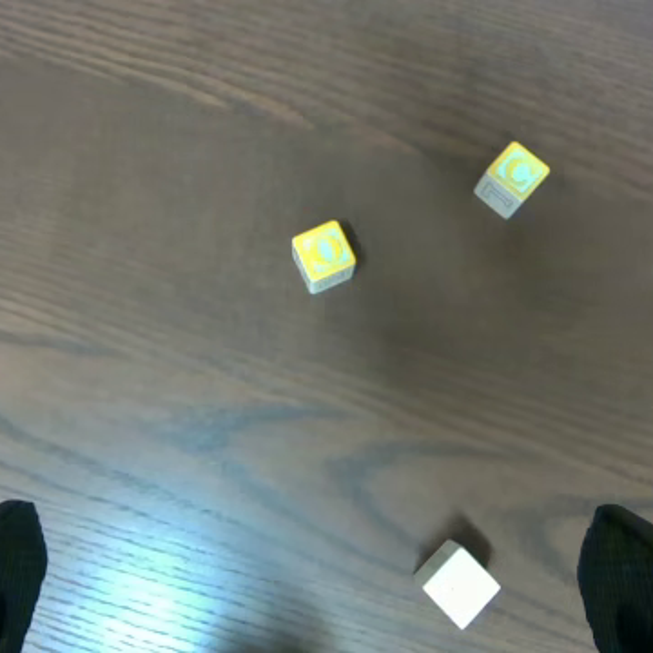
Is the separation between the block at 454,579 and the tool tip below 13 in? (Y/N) Y.
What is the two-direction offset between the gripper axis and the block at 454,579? Right 3.1 in and down 7.3 in.
